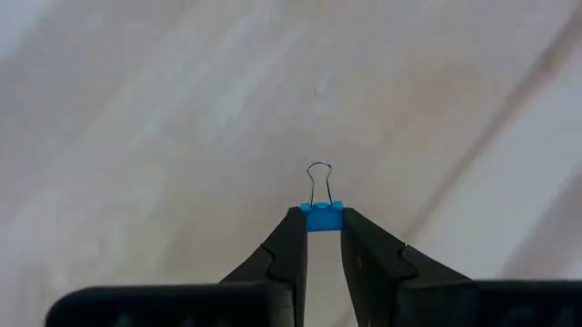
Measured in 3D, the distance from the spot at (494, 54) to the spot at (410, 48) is 4.2 centimetres.
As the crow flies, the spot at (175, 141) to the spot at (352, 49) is 9.2 centimetres.
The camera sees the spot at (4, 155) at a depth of 12.7 centimetres.
